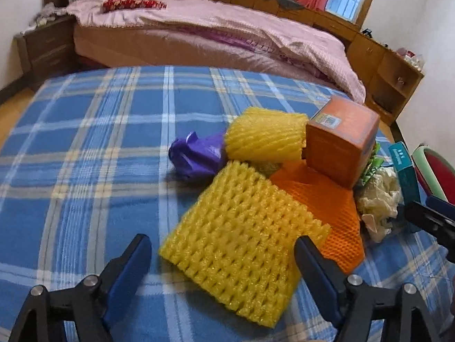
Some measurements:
> Which side of the frame, right or left, is free of the white tissue? Return JSON.
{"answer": "left"}
> To move the white tissue toward the middle of the image, do I slide it left or right? Return JSON.
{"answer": "left"}
> From the viewpoint of someone looking out from the camera, is the orange carton at [341, 134] on their left or right? Return JSON.
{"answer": "right"}
